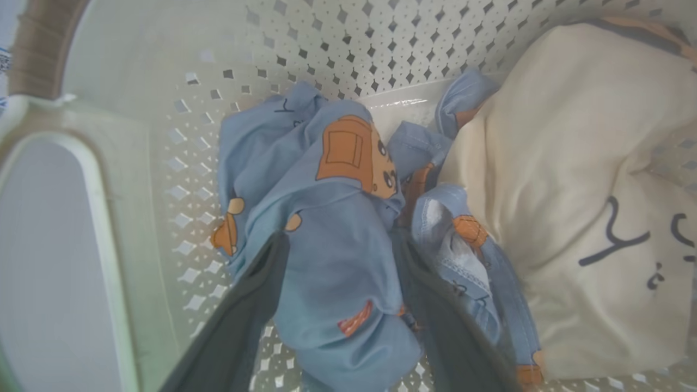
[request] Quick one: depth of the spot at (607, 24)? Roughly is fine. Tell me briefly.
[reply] Somewhere near 111 mm.
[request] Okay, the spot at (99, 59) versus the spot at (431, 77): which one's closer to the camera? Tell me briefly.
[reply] I'd say the spot at (99, 59).
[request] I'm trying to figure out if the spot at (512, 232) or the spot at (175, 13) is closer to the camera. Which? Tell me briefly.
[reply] That's the spot at (175, 13).
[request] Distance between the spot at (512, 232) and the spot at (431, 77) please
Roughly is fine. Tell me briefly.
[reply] Roughly 106 mm.
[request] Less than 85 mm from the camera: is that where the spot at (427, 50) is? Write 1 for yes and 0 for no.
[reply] 0
